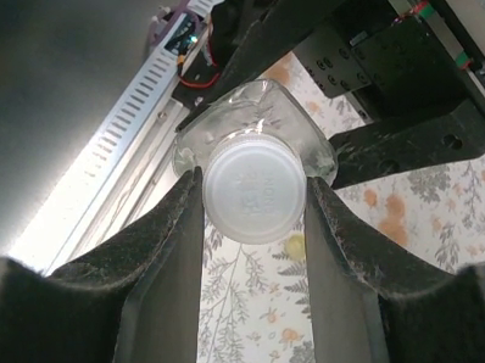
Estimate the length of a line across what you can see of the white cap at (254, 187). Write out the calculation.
Physical size ~ 3.3 cm
Endpoints: (254, 133), (254, 243)
Size in the image = 243 - 133 = 110 px
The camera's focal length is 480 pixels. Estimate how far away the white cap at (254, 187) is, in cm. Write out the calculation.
Distance = focal length * physical size / size in the image = 480 * 3.3 / 110 = 14.4 cm
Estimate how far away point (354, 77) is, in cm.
23.6
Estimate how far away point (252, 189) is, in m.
0.144
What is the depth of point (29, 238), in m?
0.478
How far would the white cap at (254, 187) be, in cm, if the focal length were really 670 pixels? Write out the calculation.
Distance = focal length * physical size / size in the image = 670 * 3.3 / 110 = 20.1 cm
